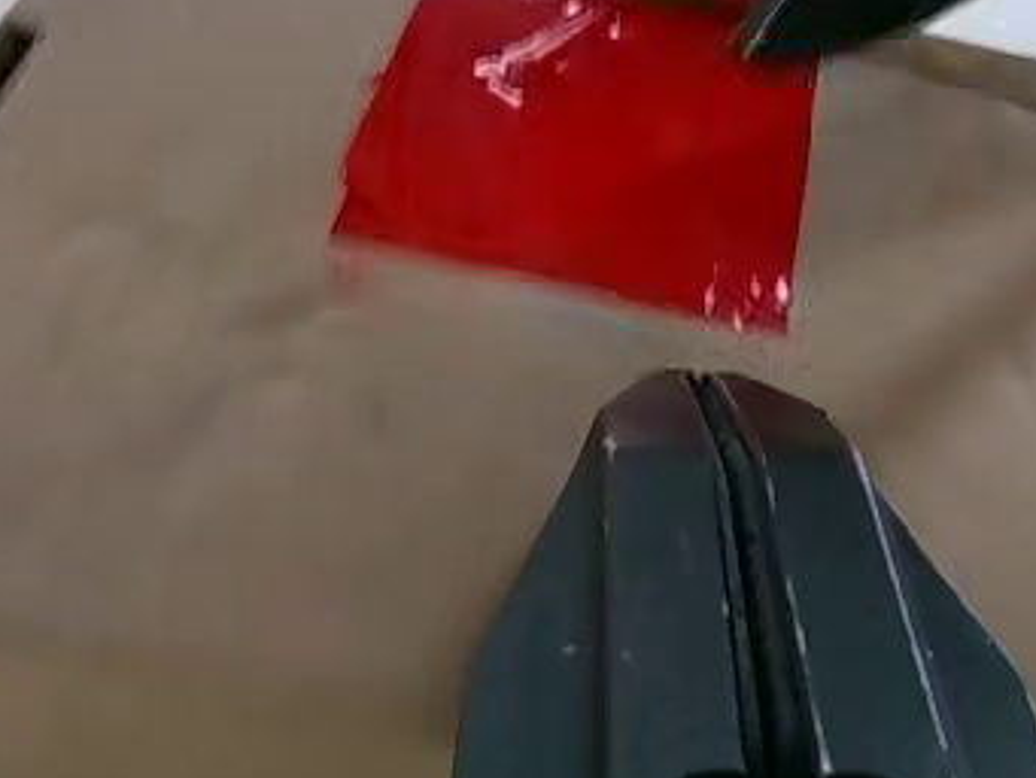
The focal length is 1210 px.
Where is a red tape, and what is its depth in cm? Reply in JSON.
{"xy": [572, 135], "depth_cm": 12.3}
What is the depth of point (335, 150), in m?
0.118
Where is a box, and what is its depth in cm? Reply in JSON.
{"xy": [113, 499], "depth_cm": 9.1}
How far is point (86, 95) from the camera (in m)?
0.111
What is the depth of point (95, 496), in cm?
9.1
